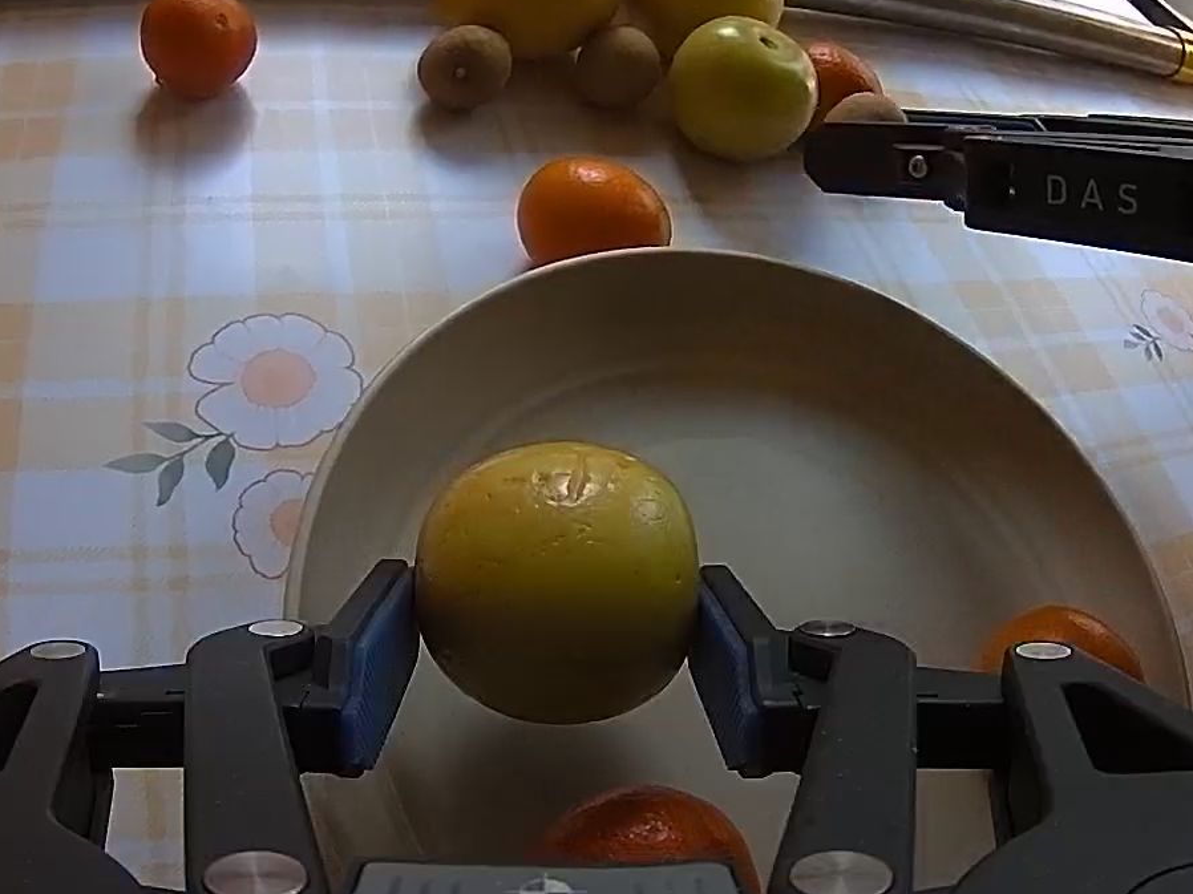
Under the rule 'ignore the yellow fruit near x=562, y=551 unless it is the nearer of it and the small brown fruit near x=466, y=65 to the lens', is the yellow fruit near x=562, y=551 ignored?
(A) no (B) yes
A
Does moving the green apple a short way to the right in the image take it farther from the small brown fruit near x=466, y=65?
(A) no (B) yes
B
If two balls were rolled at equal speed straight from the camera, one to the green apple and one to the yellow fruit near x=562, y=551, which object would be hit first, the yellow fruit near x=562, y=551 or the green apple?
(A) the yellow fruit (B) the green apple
A
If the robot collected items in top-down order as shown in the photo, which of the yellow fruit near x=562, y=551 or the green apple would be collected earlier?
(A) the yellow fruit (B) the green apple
B
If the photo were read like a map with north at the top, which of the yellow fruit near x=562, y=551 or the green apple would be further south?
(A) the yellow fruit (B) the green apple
A
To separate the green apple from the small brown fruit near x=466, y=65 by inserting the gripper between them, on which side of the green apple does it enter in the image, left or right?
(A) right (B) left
B
